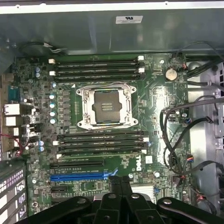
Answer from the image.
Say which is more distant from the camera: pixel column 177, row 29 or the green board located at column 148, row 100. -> The green board located at column 148, row 100
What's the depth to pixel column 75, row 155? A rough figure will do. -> 12 inches
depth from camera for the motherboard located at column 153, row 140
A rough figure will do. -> 13 inches
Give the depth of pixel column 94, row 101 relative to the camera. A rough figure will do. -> 12 inches
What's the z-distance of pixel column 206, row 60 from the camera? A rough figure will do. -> 14 inches
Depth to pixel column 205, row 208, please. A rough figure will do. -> 13 inches
